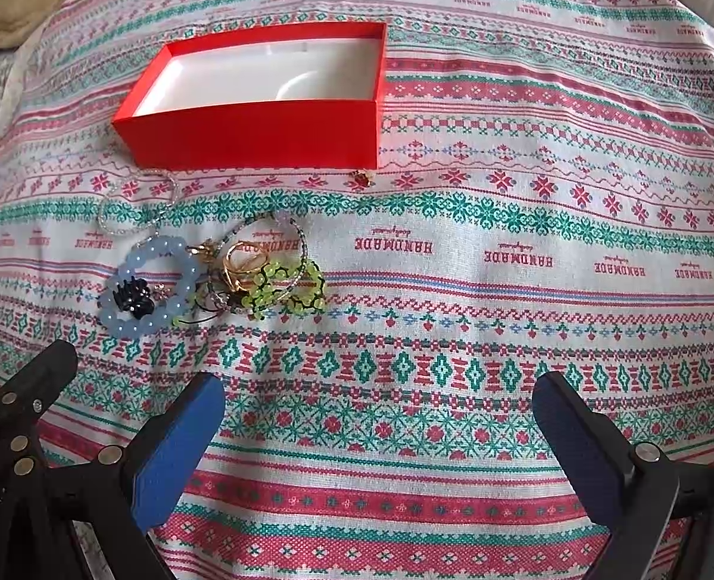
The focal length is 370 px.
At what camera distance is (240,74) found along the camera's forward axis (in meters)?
0.223

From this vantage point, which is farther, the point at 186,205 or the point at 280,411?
the point at 186,205

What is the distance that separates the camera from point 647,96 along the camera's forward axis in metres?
0.240

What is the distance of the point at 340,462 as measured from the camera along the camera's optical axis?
15.1cm

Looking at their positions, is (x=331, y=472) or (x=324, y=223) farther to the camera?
(x=324, y=223)

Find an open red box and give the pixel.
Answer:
(256,97)

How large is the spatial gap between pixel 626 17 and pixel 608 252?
34.7 cm

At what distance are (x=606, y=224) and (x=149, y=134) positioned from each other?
31.3 cm

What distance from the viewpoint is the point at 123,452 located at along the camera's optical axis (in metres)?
0.068

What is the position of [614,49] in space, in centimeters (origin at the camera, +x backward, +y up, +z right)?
(-26.3, 26.4, 28.0)

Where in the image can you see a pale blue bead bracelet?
[153,288]

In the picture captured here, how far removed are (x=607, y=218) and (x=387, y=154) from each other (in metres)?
0.156

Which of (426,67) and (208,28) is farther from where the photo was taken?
(208,28)

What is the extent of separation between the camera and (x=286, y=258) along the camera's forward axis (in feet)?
0.673

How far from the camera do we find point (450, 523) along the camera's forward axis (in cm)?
14.0

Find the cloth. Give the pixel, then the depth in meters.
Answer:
[542,225], 0.196 meters

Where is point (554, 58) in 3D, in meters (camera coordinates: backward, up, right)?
(-0.259, 0.220, 0.185)

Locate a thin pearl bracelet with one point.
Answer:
(138, 207)

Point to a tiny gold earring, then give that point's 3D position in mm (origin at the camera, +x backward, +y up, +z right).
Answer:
(360, 176), at (-223, 71, 2)

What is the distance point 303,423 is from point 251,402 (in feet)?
0.107

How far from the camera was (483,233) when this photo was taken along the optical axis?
0.198 m

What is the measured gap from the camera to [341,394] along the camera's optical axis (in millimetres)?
162
